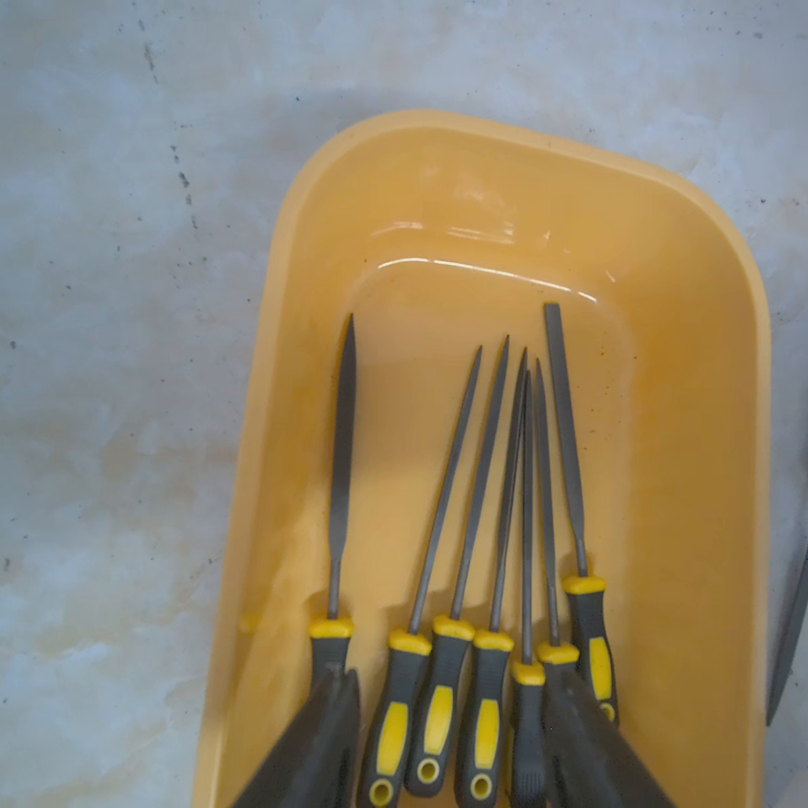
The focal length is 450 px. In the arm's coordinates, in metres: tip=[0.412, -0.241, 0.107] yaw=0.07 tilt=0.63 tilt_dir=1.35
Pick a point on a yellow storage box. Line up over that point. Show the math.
Yellow storage box: at (685, 351)
Spot straight below the gripper: (389, 589)
Offset right in the image ≈ 0.113 m
Offset up in the image ≈ 0.087 m
Image right, in the arm's axes = (cos(yaw), sin(yaw)) = (cos(0.07), sin(0.07)) = (0.998, 0.070)
Image up, in the arm's axes = (-sin(yaw), cos(yaw)) = (-0.070, 0.998)
Move = offset right * image right + offset up * image up = 0.113 * (0.998, 0.070) + 0.087 * (-0.070, 0.998) = (0.107, 0.095) m
Goal = tip + move = (0.412, -0.241) + (0.107, 0.095) = (0.519, -0.146) m
Distance to move = sqrt(0.107^2 + 0.095^2) = 0.143 m
Already lined up (within 0.02 m)? 0.143 >= 0.02, so no
